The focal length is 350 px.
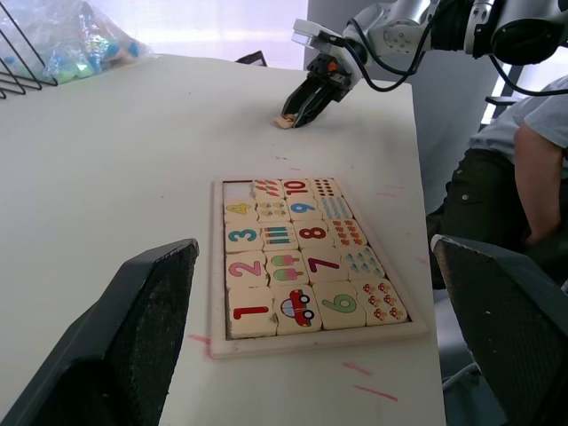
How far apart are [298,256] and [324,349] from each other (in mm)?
75

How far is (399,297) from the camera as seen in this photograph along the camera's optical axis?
23.1 centimetres

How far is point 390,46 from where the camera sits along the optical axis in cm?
46.6

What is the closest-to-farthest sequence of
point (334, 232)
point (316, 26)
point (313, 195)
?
point (334, 232) < point (313, 195) < point (316, 26)

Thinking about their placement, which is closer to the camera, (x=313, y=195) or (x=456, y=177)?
(x=313, y=195)

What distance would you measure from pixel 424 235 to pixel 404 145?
0.649 feet

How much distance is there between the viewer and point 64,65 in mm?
582

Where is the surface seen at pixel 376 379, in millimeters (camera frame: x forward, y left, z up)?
(184, -49, -89)

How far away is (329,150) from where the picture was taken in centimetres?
43.3

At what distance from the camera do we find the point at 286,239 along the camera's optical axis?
10.76 inches

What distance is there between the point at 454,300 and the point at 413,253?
19.3cm

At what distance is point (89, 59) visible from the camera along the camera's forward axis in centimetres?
62.2

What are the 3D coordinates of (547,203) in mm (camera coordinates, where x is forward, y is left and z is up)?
(813, -619, 21)

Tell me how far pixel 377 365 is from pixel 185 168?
0.876 ft

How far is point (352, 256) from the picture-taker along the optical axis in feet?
0.85

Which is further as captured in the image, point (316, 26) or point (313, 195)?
point (316, 26)

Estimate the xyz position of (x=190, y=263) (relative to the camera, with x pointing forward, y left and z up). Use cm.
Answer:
(9.4, 2.5, -1.4)

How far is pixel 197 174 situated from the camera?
35.6 cm

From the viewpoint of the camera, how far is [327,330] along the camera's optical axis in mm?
204

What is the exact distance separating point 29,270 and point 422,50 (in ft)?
1.56

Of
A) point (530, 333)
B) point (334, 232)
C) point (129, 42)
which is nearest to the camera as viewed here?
point (530, 333)

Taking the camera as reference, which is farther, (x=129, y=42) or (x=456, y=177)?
(x=456, y=177)

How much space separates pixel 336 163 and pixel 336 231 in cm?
13.9
